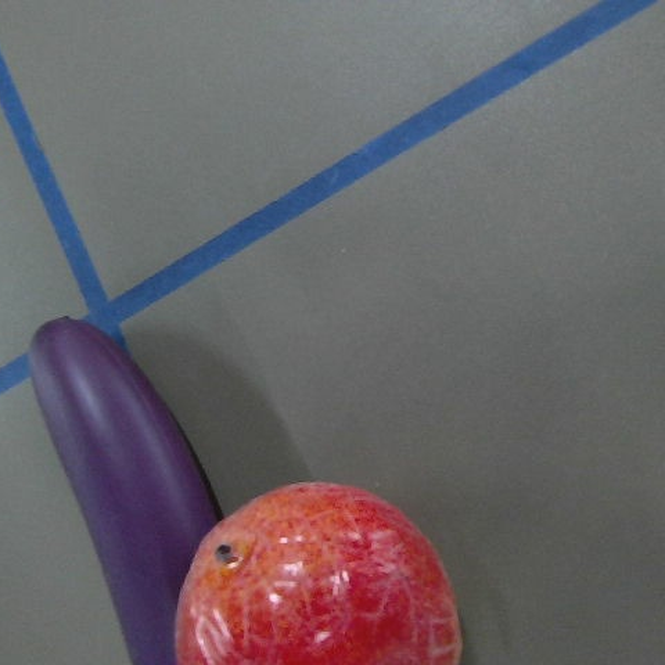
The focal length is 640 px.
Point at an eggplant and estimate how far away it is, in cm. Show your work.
Location: (140, 485)
Edge pixels: (79, 504), (196, 462)
Apparent span = sqrt((196 - 79)^2 + (504 - 462)^2) = 124 px
Physical span ≈ 4.2 cm
Depth = focal length * physical span / apparent span = 640 * 4.2 / 124 = 21.7 cm
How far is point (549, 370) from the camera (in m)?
0.211
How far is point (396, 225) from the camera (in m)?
0.229
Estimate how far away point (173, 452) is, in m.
0.221
